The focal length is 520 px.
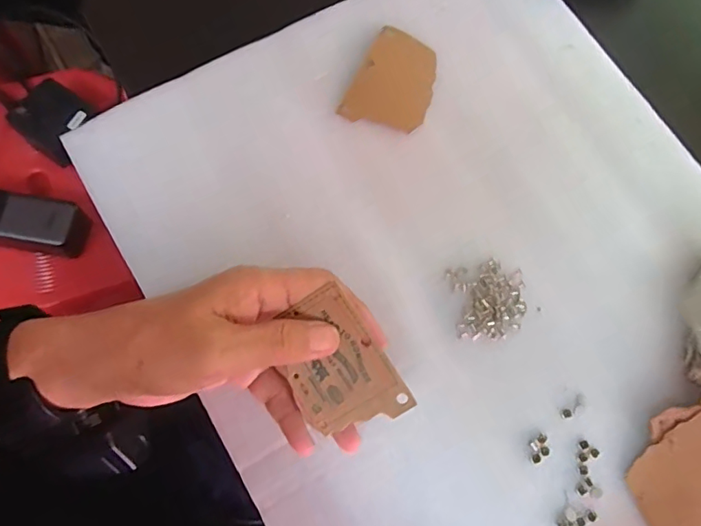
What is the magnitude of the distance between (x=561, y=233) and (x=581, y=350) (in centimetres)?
8.2

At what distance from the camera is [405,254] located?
336 mm

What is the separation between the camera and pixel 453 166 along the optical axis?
0.356m

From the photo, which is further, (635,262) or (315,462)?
(635,262)

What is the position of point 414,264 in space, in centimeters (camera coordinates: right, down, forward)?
(4.1, 0.1, 33.4)

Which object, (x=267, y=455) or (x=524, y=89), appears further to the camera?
(x=524, y=89)

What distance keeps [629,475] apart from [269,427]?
212mm

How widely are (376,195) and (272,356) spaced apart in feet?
0.468

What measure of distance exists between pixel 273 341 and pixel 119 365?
0.233 feet

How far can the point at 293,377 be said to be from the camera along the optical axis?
0.915 ft

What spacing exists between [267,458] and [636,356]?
235mm

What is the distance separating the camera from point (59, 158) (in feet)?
2.080

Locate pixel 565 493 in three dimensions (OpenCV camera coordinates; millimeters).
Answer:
(124, 133, 300)

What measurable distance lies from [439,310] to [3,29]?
983 mm

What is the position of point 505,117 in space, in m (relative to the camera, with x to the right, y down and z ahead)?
(0.111, -0.104, 0.372)

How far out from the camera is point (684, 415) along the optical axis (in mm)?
308

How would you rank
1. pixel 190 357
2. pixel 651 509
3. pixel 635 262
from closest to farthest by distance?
1. pixel 190 357
2. pixel 651 509
3. pixel 635 262

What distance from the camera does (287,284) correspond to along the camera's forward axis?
26.3 cm

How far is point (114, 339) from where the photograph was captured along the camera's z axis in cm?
23.5

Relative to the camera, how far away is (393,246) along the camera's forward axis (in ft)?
1.106

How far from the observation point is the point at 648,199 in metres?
0.371

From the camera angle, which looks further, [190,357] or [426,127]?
[426,127]

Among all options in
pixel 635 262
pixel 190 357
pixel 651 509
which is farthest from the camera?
pixel 635 262
